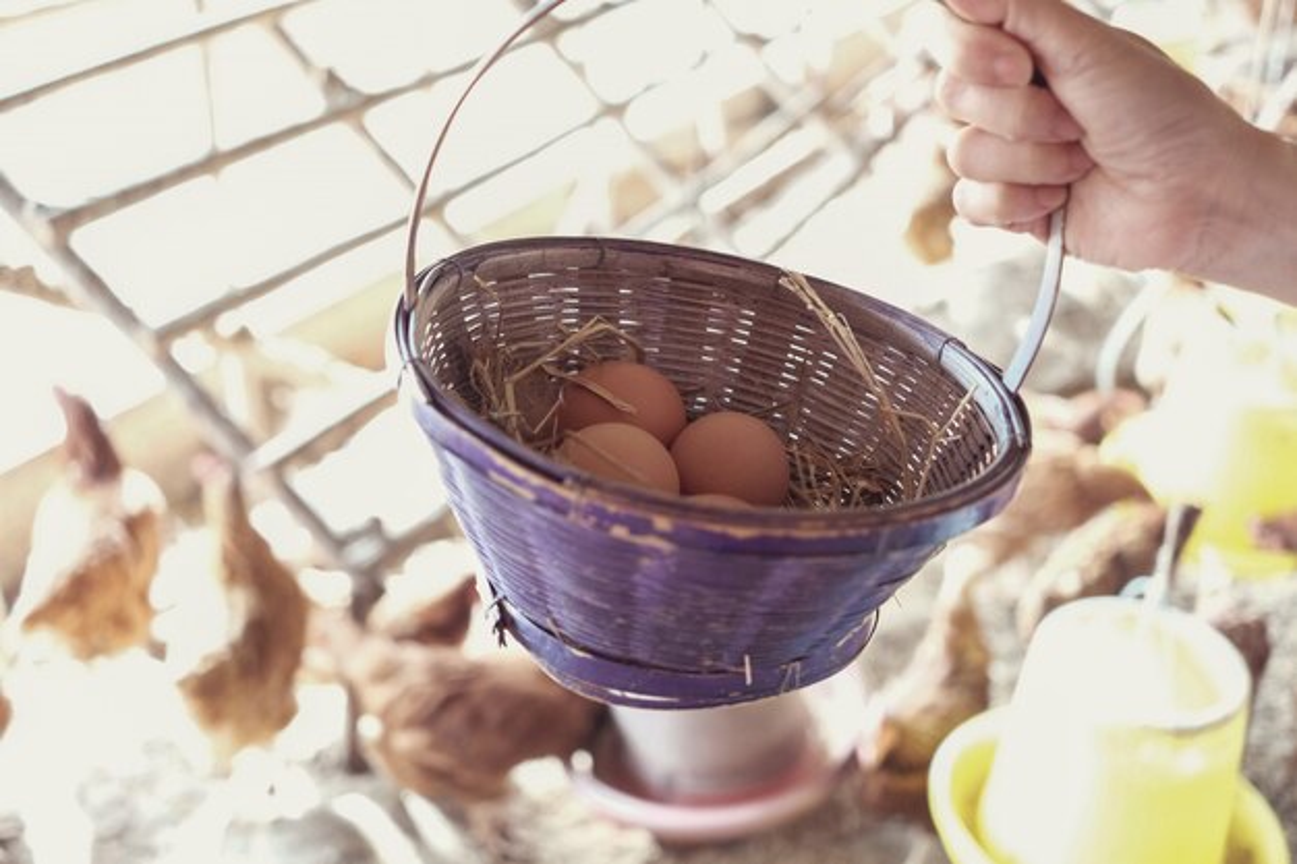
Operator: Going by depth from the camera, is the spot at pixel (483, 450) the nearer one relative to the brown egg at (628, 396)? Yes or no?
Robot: Yes.
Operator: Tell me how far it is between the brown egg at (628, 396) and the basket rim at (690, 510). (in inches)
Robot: 8 inches.
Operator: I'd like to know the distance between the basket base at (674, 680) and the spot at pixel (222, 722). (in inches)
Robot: 25 inches.
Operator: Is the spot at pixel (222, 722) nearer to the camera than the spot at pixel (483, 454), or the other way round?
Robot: The spot at pixel (483, 454).
